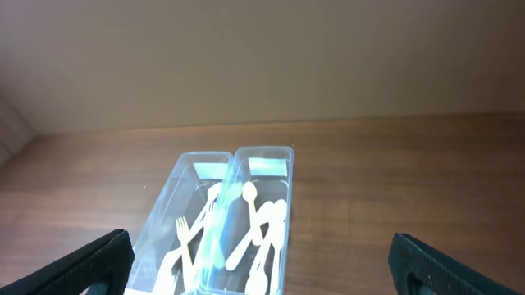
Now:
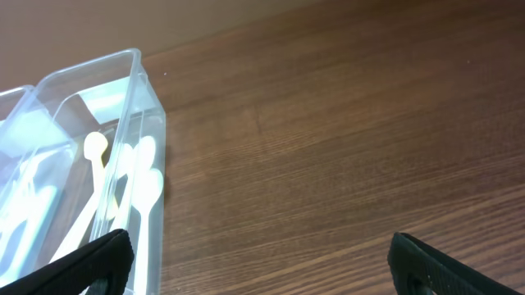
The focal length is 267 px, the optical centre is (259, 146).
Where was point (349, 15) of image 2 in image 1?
[439, 141]
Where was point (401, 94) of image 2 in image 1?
[451, 231]
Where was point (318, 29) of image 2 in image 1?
[411, 145]
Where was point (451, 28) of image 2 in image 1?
[517, 187]
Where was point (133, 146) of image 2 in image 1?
[273, 202]
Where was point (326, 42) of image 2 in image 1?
[413, 161]
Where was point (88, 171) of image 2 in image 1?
[244, 207]
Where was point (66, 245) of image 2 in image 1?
[236, 251]
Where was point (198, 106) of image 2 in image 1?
[313, 184]
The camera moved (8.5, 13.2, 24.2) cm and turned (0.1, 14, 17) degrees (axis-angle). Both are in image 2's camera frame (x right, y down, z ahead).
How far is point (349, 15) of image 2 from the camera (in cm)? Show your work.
Match in image 1: (439, 141)
Lens distortion: small
Without the rotation = (439, 141) rotated by (-0.1, -14, -17) degrees = (349, 105)
Disparity in y = 105 - 15 = 90 px
Pixels from centre = 105 - 146 = -41 px
Depth = (focal length × move down - pixels from centre × move ahead) / disparity = (267 × 13.2 - (-41) × 24.2) / 90 = (3524.4 - (-992.2)) / 90 = 4516.6 / 90 = 50.2 cm
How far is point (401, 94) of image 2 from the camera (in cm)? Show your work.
Match in image 1: (451, 231)
Lens distortion: small
Without the rotation = (451, 231) rotated by (-0.1, -14, -17) degrees = (380, 177)
Disparity in y = 177 - 94 = 83 px
Pixels from centre = 177 - 146 = 31 px
Depth = (focal length × move down - pixels from centre × move ahead) / disparity = (267 × 13.2 - 31 × 24.2) / 83 = (3524.4 - 750.2) / 83 = 2774.2 / 83 = 33.4 cm
